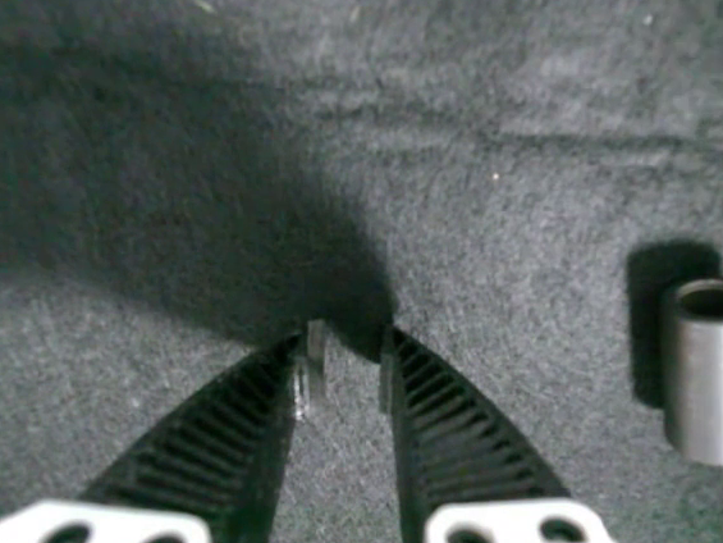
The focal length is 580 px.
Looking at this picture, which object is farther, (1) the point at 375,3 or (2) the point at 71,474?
(2) the point at 71,474

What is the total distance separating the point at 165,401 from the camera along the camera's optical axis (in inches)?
5.29

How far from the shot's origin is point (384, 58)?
0.332 feet

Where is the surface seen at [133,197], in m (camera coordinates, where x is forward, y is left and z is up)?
(0.112, 0.044, 0.014)

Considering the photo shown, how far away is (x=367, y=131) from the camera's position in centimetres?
10.7

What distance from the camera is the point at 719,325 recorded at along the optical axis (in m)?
0.108

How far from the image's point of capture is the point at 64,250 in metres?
0.117

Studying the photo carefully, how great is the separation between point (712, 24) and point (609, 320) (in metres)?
0.058

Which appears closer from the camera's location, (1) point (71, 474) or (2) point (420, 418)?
(2) point (420, 418)

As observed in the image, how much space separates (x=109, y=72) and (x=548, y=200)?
0.275 feet

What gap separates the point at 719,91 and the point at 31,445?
16.5cm

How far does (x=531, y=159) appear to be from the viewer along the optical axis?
4.27 inches

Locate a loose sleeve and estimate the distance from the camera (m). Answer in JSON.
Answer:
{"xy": [718, 369], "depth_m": 0.112}

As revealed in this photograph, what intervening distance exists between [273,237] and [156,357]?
0.040 metres

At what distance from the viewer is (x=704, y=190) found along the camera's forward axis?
11.1 cm

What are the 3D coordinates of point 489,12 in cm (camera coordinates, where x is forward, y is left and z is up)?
(9.8, -2.1, 4.4)

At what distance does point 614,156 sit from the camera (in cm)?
10.8
